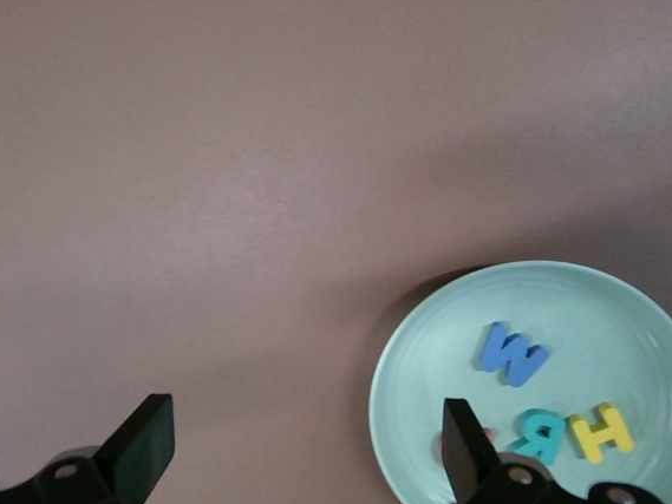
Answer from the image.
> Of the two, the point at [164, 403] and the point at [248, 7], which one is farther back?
I think the point at [248, 7].
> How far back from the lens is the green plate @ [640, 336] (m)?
About 0.281 m from the camera.
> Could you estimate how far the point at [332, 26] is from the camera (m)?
I'd estimate 0.293 m.
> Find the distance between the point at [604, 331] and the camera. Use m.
I'd say 0.289 m.
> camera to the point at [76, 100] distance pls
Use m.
0.322 m from the camera.
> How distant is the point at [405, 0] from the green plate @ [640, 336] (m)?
Around 0.256 m, point to point.
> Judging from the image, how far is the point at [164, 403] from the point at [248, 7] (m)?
Straight line: 0.259 m.
